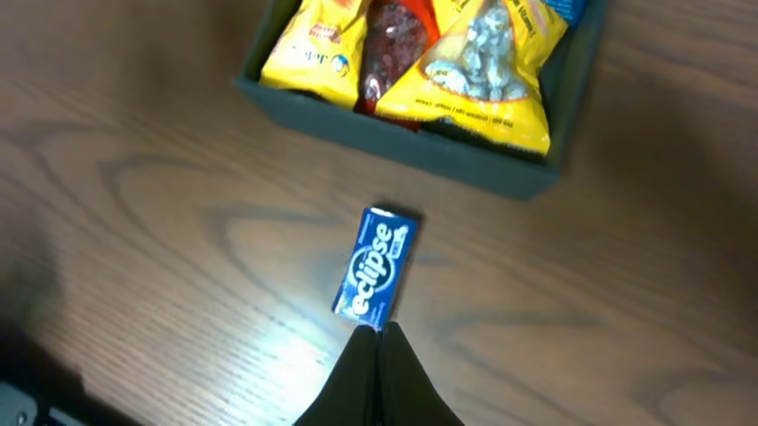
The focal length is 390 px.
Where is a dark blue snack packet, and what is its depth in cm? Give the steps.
Location: (364, 299)
Opposite edges: (350, 259), (401, 276)
Span in the image = √((401 - 350)² + (276 - 259)²) = 54 px
Real span ≈ 3.6 cm
Depth = focal length × real span / span in the image = 390 × 3.6 / 54 = 26.0 cm
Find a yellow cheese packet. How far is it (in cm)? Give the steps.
Location: (314, 59)
Opposite edges: (277, 44), (360, 54)
Span in the image = √((360 - 277)² + (54 - 44)²) = 84 px
Real span ≈ 5.4 cm
Depth = focal length × real span / span in the image = 390 × 5.4 / 84 = 25.1 cm
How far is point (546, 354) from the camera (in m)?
0.261
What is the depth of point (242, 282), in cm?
29.7
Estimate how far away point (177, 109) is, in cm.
33.0
